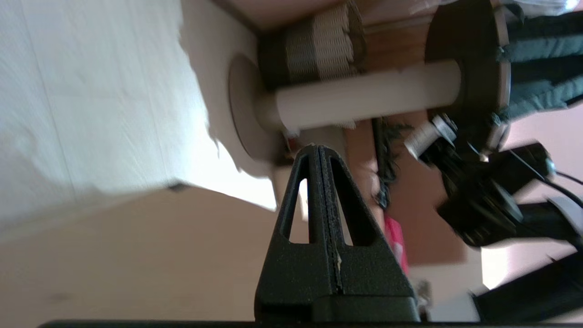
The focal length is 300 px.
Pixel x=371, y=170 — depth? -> ~4.4 ft
